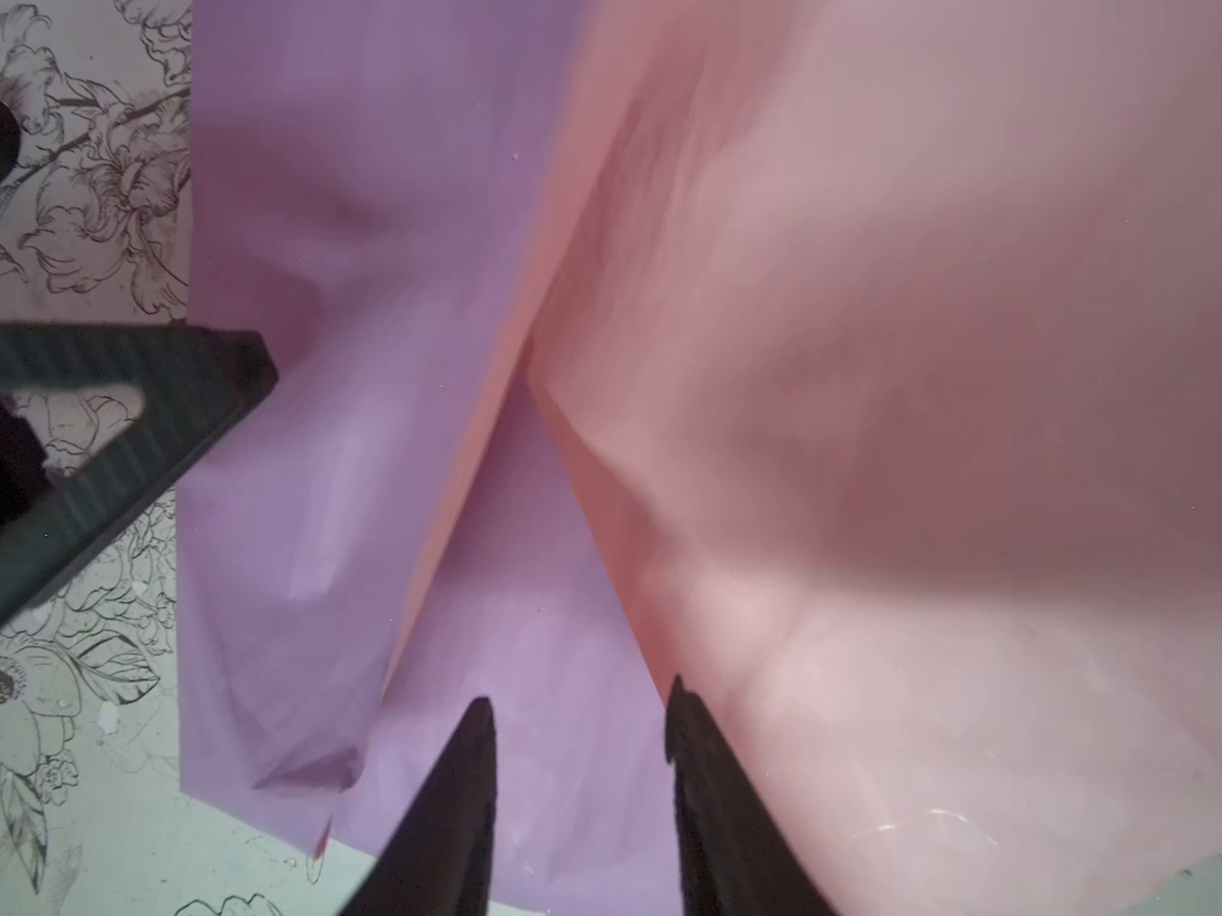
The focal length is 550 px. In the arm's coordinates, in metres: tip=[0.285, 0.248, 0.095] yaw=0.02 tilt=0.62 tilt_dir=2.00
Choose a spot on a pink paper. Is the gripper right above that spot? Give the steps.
Pink paper: pixel (997, 363)
Where the gripper would land: (648, 611)
Error right in the picture ≈ 0.100 m
Error up in the picture ≈ 0.070 m
Picture right, in the arm's axes = (cos(yaw), sin(yaw)) = (cos(0.02), sin(0.02)) = (1.000, 0.020)
Picture up, in the arm's axes = (-sin(yaw), cos(yaw)) = (-0.020, 1.000)
Move = error right × picture right + error up × picture up = 0.100 × (1.000, 0.020) + 0.070 × (-0.020, 1.000) = (0.099, 0.072) m
Goal = tip + move = (0.285, 0.248) + (0.099, 0.072) = (0.384, 0.320) m
Length of the move = √(0.099² + 0.072²) = 0.122 m
Lined up (within 0.02 m)? 0.122 ≥ 0.02, so no
